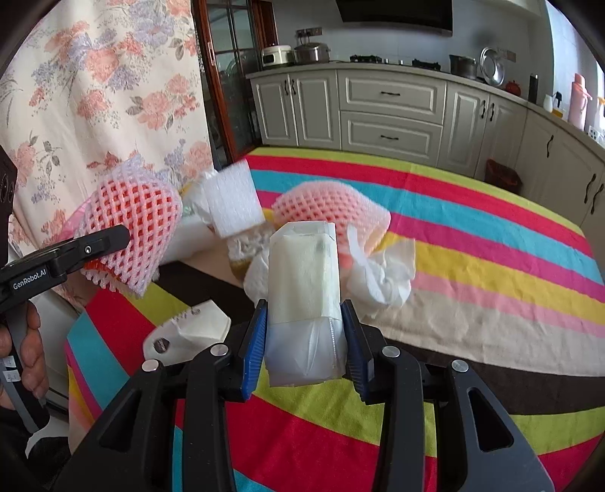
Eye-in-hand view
Operator: What depth does the camera see the striped tablecloth @ column 473, row 273 at?
Robot: The distance between the lens and the striped tablecloth @ column 473, row 273 is 21.0 cm.
Operator: I wonder if the white plastic packet @ column 303, row 299 is further away from the camera than pixel column 315, row 87. (yes/no)
Robot: No
Operator: What's the distance from my viewpoint to pixel column 340, row 435?
Robot: The z-distance from the camera to pixel column 340, row 435 is 13.0 cm.
Operator: Pick the nearer of pixel column 390, row 98 and pixel column 479, row 205.
Robot: Comparing how far pixel column 390, row 98 and pixel column 479, row 205 are from the camera, the nearer is pixel column 479, row 205.
Operator: How far off is pixel column 461, row 105 from whoever took this picture?
Robot: The camera sees pixel column 461, row 105 at a depth of 100.1 cm.
Operator: Which of these two is further from the camera: pixel column 137, row 170, pixel column 433, row 187?
Robot: Measured from the camera, the farther of pixel column 137, row 170 and pixel column 433, row 187 is pixel column 433, row 187.
